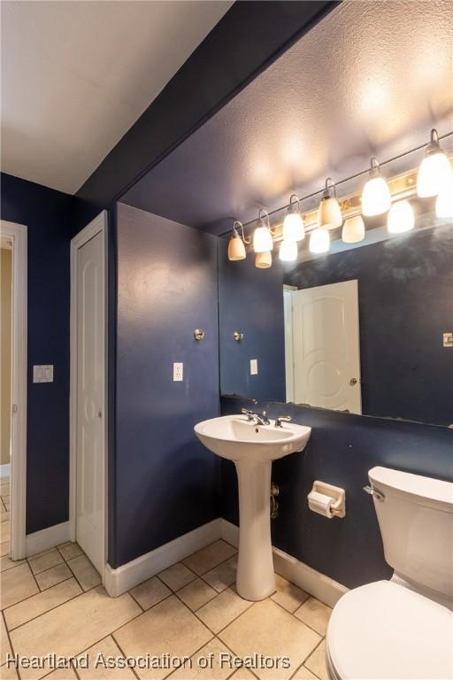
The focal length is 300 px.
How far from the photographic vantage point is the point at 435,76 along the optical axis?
916mm

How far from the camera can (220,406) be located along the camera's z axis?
213 cm

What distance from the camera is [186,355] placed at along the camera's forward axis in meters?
1.94

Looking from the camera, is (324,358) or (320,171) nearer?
(320,171)

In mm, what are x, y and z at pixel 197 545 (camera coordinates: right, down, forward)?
(-187, 1336, 1967)

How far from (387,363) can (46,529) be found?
7.70 feet

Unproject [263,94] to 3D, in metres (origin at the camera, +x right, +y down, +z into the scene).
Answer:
(0.12, -0.77, 0.95)

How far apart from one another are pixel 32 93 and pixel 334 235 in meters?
1.57

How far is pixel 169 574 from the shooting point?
175cm

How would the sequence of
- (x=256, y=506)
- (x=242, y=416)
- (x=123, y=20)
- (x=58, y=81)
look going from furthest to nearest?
1. (x=242, y=416)
2. (x=256, y=506)
3. (x=58, y=81)
4. (x=123, y=20)

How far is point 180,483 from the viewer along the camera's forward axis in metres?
1.91

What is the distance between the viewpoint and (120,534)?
1.63 m

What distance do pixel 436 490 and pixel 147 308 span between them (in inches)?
61.5

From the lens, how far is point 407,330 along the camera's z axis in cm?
138

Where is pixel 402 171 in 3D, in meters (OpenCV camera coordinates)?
(0.79, -0.76, 1.37)

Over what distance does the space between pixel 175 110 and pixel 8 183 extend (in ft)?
4.51

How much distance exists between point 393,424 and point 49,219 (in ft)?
7.88

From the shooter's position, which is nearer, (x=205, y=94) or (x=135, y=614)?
(x=205, y=94)

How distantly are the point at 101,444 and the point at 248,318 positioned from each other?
4.01 ft

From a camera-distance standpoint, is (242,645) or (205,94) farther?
(242,645)

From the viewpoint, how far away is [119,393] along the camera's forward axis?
163 centimetres

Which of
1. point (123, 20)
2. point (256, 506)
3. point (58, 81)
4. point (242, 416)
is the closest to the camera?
point (123, 20)

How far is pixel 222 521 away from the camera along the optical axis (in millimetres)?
2109
